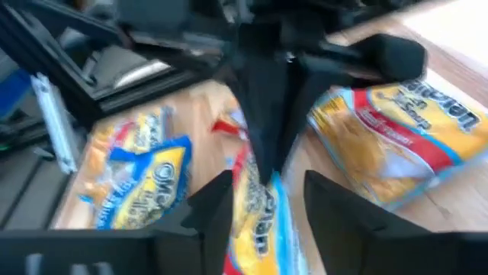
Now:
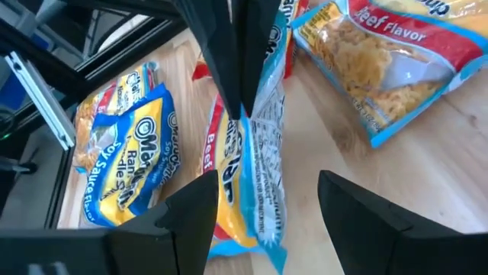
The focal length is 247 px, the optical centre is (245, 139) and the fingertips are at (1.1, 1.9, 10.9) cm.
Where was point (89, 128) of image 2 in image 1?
[104, 160]
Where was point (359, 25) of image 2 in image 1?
[362, 121]
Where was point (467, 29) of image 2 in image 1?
[444, 144]
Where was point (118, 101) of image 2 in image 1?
[135, 139]
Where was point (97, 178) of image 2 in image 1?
[109, 212]
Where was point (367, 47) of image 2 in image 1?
[367, 140]
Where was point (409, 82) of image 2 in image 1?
[399, 176]
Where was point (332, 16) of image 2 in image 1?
[340, 108]
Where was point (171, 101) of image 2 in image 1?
[191, 151]
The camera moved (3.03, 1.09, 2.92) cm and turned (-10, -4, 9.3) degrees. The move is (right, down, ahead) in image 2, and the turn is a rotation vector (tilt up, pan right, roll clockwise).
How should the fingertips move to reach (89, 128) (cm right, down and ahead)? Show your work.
Same point in image 1: (104, 160)
Lens distortion: small
Without the rotation = (104, 160) rotated by (10, 4, -9.3) degrees = (128, 137)
Shift in x = 128 - 89 = 39 px
Pixels from centre = 128 - 245 = -117 px
Depth = (focal length * move right - pixels from centre * move ahead) / shift = (247 * 3.03 - (-117) * 2.92) / 39 = (748.41 - (-341.64)) / 39 = 1090.05 / 39 = 27.9 cm
Right of the camera: about -17.9 cm
Down from the camera: about -1.2 cm
Offset = (right, down, depth) - fingertips = (-17.9, -1.2, 27.9) - (1.1, 1.9, 10.9) = (-19.0, -3.1, 17.0) cm
Would closing now pinch that exact spot? no
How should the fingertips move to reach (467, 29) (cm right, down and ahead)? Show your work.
Same point in image 1: (444, 144)
Lens distortion: small
Without the rotation = (444, 144) rotated by (10, 4, -9.3) degrees = (474, 63)
Shift in y = 63 - 29 = 34 px
Pixels from centre = 63 - 139 = -76 px
Depth = (focal length * move down - pixels from centre * move ahead) / shift = (247 * 1.09 - (-76) * 2.92) / 34 = (269.23 - (-221.92)) / 34 = 491.15 / 34 = 14.4 cm
Right of the camera: about 13.1 cm
Down from the camera: about -6.5 cm
Offset = (right, down, depth) - fingertips = (13.1, -6.5, 14.4) - (1.1, 1.9, 10.9) = (12.0, -8.4, 3.5) cm
Would closing now pinch that exact spot? no
